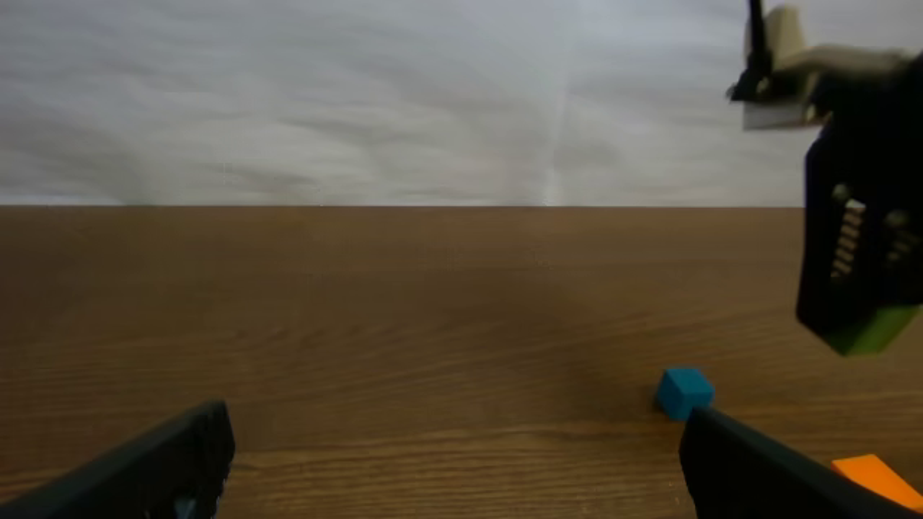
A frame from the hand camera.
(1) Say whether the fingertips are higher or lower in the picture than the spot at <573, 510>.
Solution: higher
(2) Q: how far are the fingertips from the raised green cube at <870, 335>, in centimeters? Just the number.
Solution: 21.0
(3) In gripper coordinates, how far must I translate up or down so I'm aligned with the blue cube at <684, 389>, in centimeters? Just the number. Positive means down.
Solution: 15.5
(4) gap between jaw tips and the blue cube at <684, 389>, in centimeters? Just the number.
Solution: 29.1
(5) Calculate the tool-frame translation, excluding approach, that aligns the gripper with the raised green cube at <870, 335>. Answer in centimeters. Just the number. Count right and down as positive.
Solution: 17.5, 4.4
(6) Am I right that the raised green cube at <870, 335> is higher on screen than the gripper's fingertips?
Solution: yes
